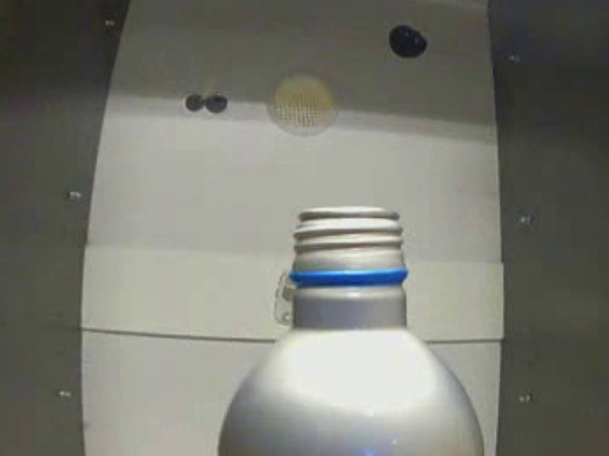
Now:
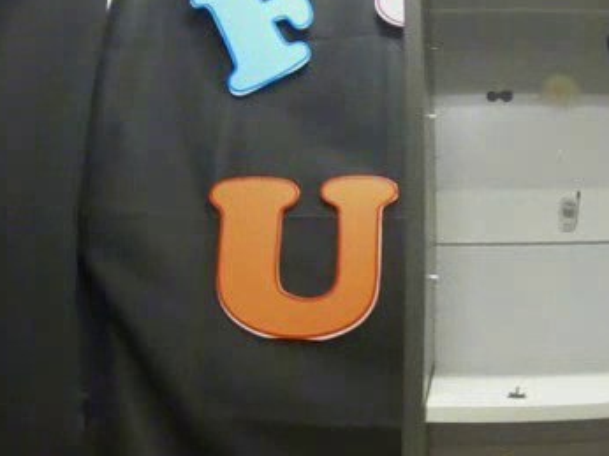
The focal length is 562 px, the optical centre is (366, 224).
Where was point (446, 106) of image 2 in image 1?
[120, 114]
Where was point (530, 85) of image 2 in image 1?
[257, 89]
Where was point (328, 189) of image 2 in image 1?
out of view
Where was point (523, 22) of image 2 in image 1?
out of view
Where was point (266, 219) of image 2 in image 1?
out of view
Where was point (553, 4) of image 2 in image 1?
out of view
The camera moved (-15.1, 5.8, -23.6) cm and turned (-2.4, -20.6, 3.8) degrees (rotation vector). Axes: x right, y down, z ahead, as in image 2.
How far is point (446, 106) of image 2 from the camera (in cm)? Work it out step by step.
In image 1: (120, 114)
Lens distortion: too large to triangulate
Estimated depth ≈ 69.4 cm
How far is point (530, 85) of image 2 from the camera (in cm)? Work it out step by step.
In image 1: (257, 89)
Lens distortion: too large to triangulate
Estimated depth ≈ 68.4 cm
